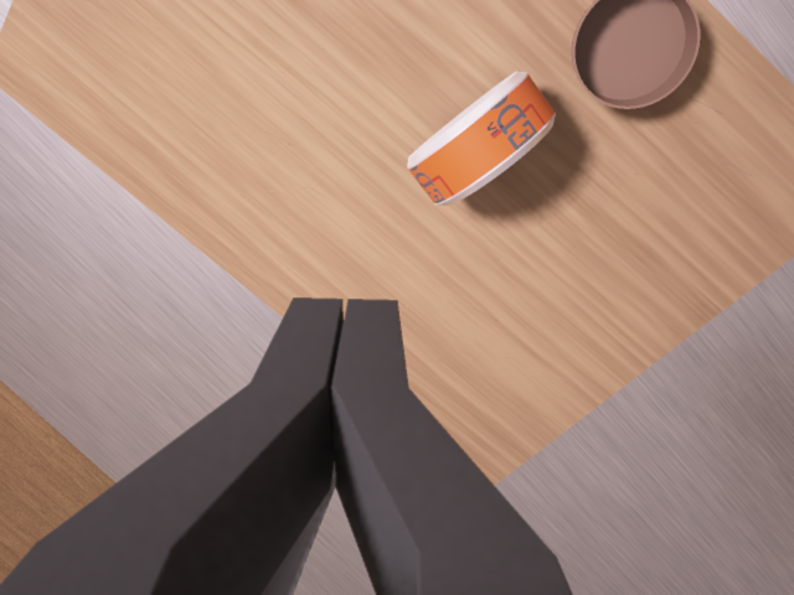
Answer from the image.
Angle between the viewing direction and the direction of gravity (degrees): 27
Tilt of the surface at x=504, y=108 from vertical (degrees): 53
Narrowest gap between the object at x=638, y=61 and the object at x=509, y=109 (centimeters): 2
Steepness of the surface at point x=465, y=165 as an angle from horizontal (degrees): 8
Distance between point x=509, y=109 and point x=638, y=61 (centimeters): 10
